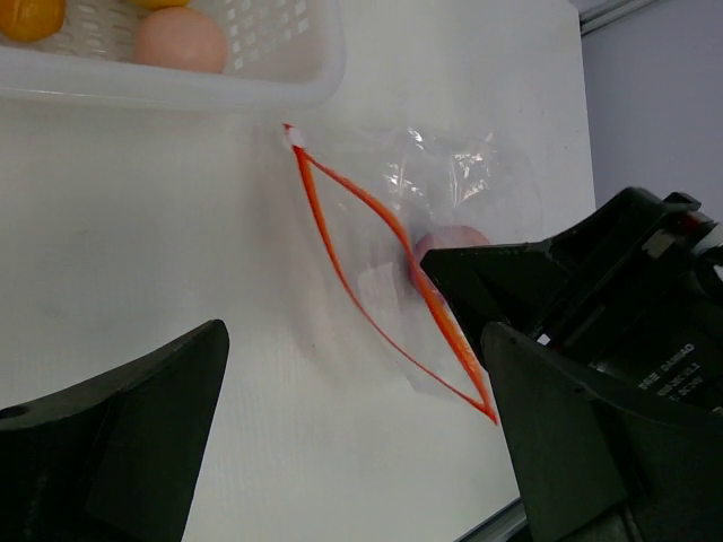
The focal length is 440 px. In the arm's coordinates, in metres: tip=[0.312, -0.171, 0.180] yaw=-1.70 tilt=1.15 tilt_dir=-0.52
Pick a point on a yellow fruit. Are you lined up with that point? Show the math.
Yellow fruit: at (26, 19)
Where the gripper would land if lowered vertically: (182, 330)
Offset right in the image ≈ -0.095 m
Offset up in the image ≈ 0.150 m
Image right, in the arm's axes = (cos(yaw), sin(yaw)) = (cos(-1.70), sin(-1.70)) = (-0.129, -0.992)
Image up, in the arm's axes = (-sin(yaw), cos(yaw)) = (0.992, -0.129)
Move = offset right × image right + offset up × image up = -0.095 × (-0.129, -0.992) + 0.150 × (0.992, -0.129) = (0.161, 0.075) m
New position = tip + move = (0.312, -0.171) + (0.161, 0.075) = (0.473, -0.096) m
Distance to move = √(0.161² + 0.075²) = 0.178 m
Lined up (within 0.02 m)? 0.178 ≥ 0.02, so no
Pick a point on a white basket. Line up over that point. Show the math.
White basket: at (285, 42)
Where the gripper would land if lowered vertically: (182, 330)
Offset right in the image ≈ 0.020 m
Offset up in the image ≈ 0.167 m
Image right, in the arm's axes = (cos(yaw), sin(yaw)) = (cos(-1.70), sin(-1.70)) = (-0.129, -0.992)
Image up, in the arm's axes = (-sin(yaw), cos(yaw)) = (0.992, -0.129)
Move = offset right × image right + offset up × image up = 0.020 × (-0.129, -0.992) + 0.167 × (0.992, -0.129) = (0.163, -0.041) m
New position = tip + move = (0.312, -0.171) + (0.163, -0.041) = (0.475, -0.212) m
Distance to move = √(0.163² + (-0.041)²) = 0.168 m
Lined up before the move (within 0.02 m)? 0.168 ≥ 0.02, so no
